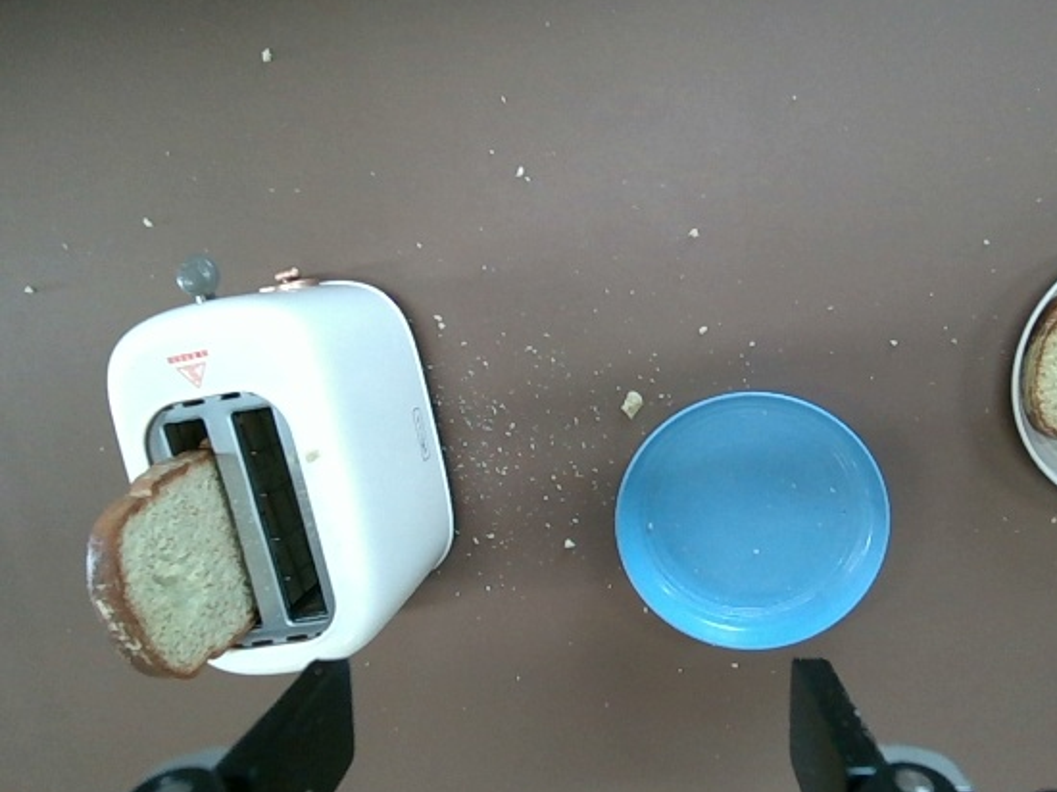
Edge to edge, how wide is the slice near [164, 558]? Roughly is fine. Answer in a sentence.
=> My estimate is 8 centimeters.
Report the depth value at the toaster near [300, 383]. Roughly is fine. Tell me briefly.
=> 40 centimeters.
